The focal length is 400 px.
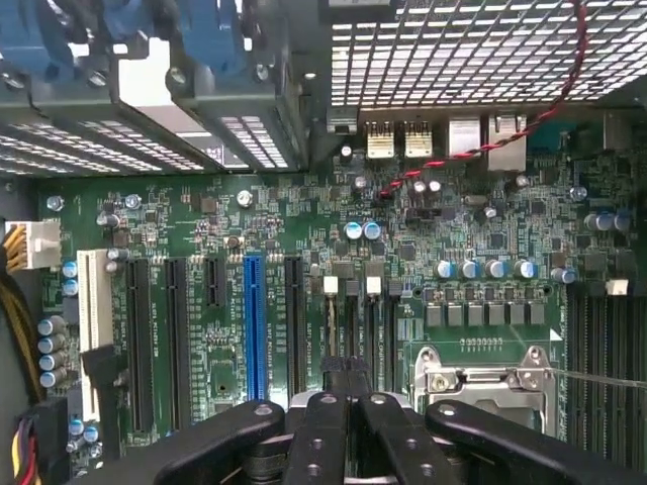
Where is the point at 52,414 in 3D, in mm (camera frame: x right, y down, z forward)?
(-138, 86, 201)

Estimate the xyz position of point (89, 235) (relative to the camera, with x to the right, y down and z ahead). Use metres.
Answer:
(-0.124, -0.006, 0.210)

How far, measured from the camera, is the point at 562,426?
20.7 centimetres

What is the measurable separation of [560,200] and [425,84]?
0.112m

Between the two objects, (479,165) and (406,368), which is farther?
(406,368)

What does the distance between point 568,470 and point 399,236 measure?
0.139 meters

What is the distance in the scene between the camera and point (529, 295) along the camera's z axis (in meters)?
0.205

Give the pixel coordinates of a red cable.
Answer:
[485,151]

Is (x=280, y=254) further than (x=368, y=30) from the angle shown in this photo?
Yes

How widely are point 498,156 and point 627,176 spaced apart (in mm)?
85

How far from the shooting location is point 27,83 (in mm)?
97

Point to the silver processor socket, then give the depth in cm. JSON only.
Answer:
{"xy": [485, 380], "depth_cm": 20.4}

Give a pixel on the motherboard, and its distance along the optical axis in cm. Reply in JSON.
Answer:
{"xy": [202, 202], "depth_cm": 20.7}

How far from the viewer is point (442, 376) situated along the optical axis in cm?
20.4

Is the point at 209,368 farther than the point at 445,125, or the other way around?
the point at 209,368

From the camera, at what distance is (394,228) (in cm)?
20.7

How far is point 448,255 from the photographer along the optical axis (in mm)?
206

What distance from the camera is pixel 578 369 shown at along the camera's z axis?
204 millimetres

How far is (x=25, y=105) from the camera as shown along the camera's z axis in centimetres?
9.9

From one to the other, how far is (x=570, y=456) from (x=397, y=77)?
0.391ft
